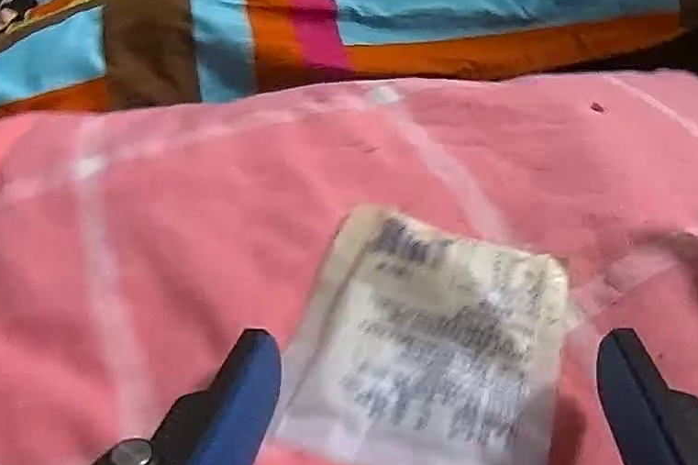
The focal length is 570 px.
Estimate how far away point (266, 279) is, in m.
0.14
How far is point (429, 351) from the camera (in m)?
0.12
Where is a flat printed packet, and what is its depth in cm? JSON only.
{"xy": [434, 350], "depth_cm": 12.3}
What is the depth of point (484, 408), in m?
0.12
